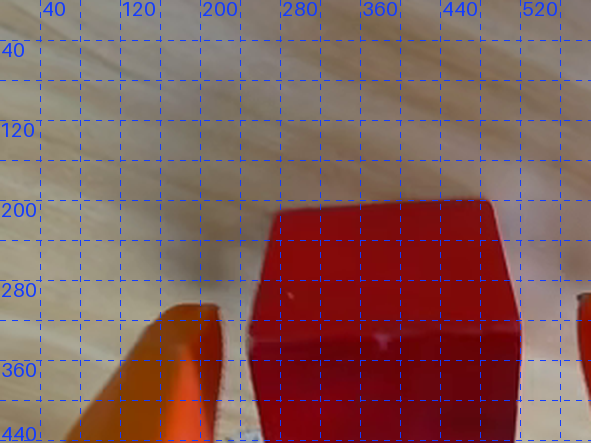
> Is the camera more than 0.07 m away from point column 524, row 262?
Yep.
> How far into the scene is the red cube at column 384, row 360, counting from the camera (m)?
0.107
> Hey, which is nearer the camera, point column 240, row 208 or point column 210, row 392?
point column 210, row 392
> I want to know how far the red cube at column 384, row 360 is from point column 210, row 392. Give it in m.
0.034
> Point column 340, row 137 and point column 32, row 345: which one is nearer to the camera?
point column 340, row 137
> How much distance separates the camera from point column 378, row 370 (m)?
0.108
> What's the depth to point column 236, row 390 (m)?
0.170
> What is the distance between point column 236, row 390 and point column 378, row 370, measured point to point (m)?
0.069
